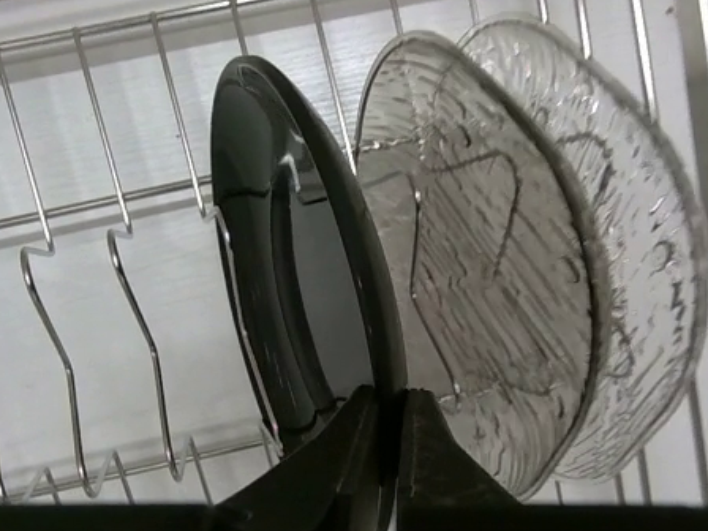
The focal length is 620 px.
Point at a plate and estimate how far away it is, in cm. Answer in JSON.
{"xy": [643, 207], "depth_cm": 14.0}
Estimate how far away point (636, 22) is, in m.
0.269
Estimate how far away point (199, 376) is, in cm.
27.5
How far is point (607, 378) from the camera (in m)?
0.155
